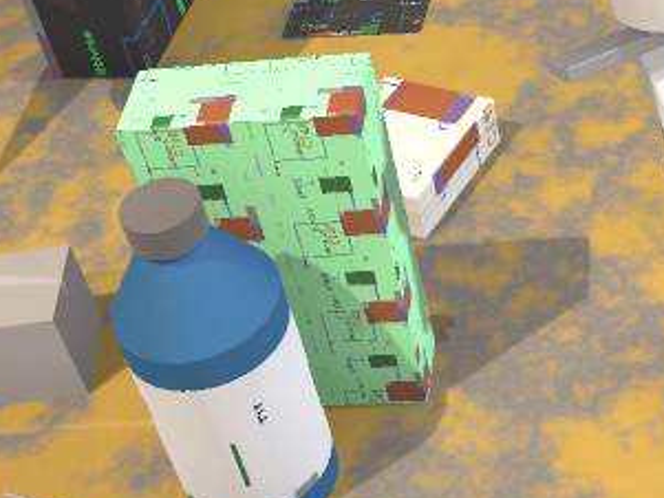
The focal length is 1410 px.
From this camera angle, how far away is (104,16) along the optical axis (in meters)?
0.826

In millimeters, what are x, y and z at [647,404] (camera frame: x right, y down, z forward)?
(134, 66, 593)

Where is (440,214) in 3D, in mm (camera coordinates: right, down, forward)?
(54, -17, 703)

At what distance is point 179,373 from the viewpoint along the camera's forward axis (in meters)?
0.517

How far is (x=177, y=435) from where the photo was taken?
54.7cm

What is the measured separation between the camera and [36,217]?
0.775 meters

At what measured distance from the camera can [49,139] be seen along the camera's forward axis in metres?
0.826

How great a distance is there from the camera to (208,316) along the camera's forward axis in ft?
1.675

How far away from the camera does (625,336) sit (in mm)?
624

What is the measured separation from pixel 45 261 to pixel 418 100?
0.208 m

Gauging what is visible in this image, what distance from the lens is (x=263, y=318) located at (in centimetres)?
52.0

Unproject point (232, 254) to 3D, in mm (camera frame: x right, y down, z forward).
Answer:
(-36, 2, 520)

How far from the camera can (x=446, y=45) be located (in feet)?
2.675
